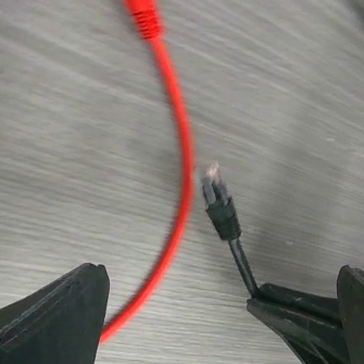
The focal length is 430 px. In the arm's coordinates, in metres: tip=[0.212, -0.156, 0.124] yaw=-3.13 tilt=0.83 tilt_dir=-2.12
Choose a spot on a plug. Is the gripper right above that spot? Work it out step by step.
Plug: pixel (222, 204)
Spot straight below the gripper: (127, 225)
Gap right in the image ≈ 0.031 m
Gap up in the image ≈ 0.018 m
Image right, in the arm's axes = (cos(yaw), sin(yaw)) = (cos(-3.13), sin(-3.13)) = (-1.000, -0.012)
Image up, in the arm's axes = (-sin(yaw), cos(yaw)) = (0.012, -1.000)
Move = gap right * image right + gap up * image up = 0.031 * (-1.000, -0.012) + 0.018 * (0.012, -1.000) = (-0.031, -0.018) m
Target = tip + move = (0.212, -0.156) + (-0.031, -0.018) = (0.181, -0.174) m
Length of the move = sqrt((-0.031)^2 + (-0.018)^2) = 0.036 m
Lined up (within 0.02 m)? 0.036 >= 0.02, so no
